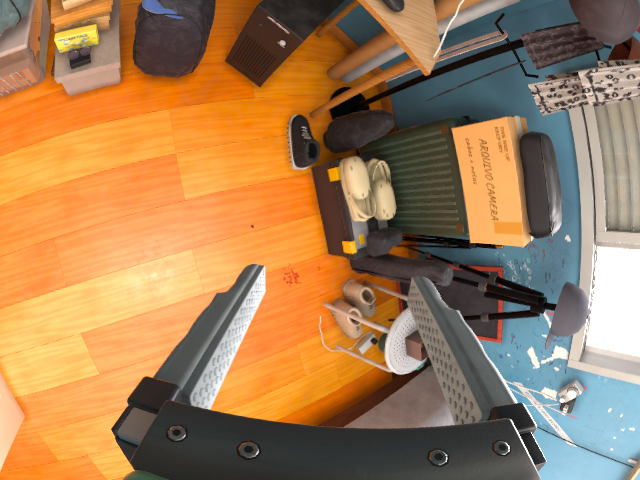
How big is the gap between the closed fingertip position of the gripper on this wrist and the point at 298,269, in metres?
1.182

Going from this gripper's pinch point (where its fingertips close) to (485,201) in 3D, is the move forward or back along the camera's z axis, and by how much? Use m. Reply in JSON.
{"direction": "forward", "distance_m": 0.725}

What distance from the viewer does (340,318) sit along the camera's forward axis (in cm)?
139.7

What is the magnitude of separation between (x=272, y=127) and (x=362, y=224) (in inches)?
22.28

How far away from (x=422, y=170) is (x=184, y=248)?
96.4 cm

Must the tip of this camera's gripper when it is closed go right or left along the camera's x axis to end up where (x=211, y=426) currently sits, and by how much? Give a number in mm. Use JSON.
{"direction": "left", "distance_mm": 32}

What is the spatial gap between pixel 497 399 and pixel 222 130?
1245 millimetres

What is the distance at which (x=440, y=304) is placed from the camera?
0.426ft

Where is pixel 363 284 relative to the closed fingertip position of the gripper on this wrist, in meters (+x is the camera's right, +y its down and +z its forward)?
(0.213, 0.203, 1.367)

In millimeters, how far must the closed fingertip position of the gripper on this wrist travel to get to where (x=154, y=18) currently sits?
933

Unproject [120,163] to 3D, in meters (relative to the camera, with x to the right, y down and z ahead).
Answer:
(-0.740, -0.284, 0.932)

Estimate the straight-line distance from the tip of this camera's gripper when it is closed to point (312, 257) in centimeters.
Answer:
120.7

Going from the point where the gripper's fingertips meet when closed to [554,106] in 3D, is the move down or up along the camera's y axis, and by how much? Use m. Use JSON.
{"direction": "up", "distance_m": 0.420}

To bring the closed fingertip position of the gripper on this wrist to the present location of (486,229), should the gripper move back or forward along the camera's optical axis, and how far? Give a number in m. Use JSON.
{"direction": "forward", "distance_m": 0.753}

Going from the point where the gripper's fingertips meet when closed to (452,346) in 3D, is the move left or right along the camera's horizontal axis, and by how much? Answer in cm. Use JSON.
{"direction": "right", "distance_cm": 3.9}

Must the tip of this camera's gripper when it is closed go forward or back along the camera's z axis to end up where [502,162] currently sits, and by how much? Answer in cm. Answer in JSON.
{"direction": "forward", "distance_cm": 62.8}

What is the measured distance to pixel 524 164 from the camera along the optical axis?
2.488ft

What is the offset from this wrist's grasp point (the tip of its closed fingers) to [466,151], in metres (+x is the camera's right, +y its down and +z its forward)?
(0.475, -0.318, 0.728)

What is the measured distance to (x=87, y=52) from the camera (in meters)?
0.636

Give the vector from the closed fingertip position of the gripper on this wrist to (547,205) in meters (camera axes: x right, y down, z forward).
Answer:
(0.676, -0.129, 0.564)
